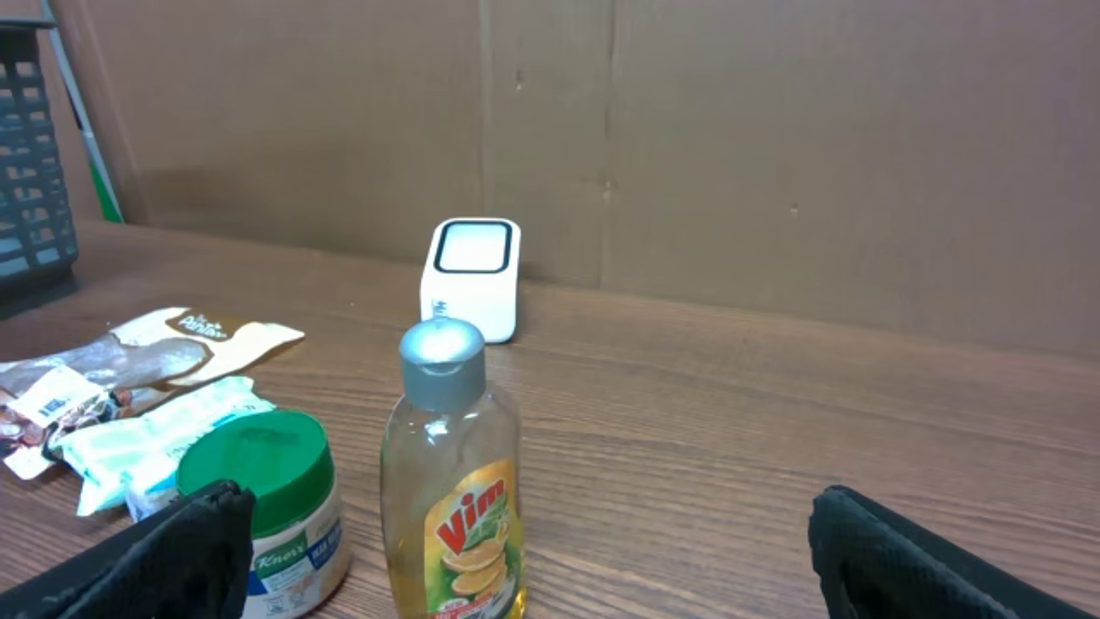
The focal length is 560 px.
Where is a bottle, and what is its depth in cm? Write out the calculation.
Position in the image: (452, 525)
Edges: (382, 471), (517, 467)
Size in pixels = √((517 - 382)² + (471 - 467)²) = 135 px
Real size ≈ 5.3 cm
Distance = focal length × real size / size in pixels = 560 × 5.3 / 135 = 22.0 cm
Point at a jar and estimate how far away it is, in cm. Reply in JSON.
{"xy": [265, 453], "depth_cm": 26.2}
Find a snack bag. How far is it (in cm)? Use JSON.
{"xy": [90, 386], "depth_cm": 39.3}
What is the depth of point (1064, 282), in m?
0.497
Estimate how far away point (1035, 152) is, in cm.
46.7
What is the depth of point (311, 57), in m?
0.672
